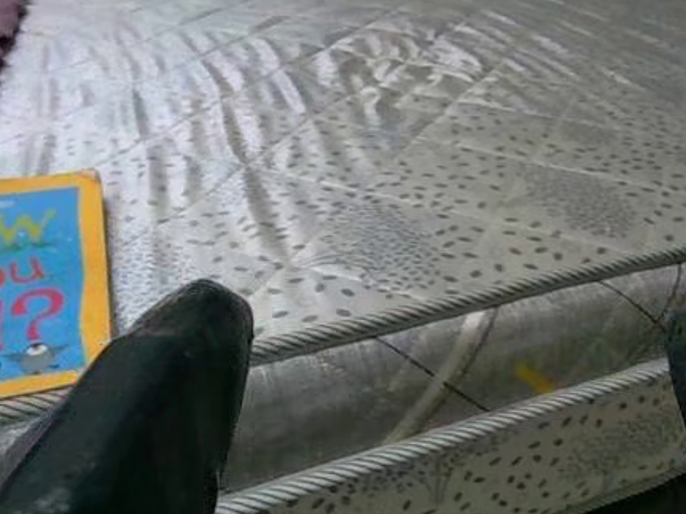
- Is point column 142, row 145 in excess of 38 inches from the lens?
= Nope
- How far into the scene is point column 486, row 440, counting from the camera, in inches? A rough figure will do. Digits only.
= 14
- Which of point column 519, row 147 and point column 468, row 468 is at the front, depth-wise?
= point column 468, row 468
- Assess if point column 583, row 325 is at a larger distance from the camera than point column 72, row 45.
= Nope
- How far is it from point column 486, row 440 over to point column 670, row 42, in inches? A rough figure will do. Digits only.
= 26
